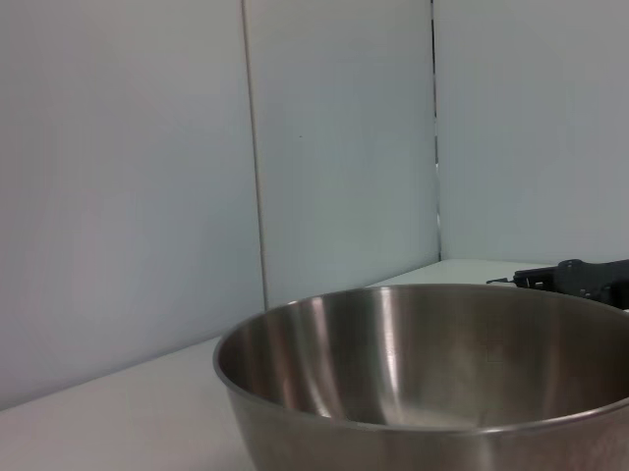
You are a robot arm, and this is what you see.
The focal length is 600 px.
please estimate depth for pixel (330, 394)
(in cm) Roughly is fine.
~36 centimeters
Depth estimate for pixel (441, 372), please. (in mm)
~378 millimeters
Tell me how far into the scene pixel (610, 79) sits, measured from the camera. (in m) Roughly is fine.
~0.77 meters
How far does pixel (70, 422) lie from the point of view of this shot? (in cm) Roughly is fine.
~45 centimeters
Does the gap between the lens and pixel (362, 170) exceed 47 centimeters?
yes
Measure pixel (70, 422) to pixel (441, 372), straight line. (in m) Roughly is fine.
~0.27 meters
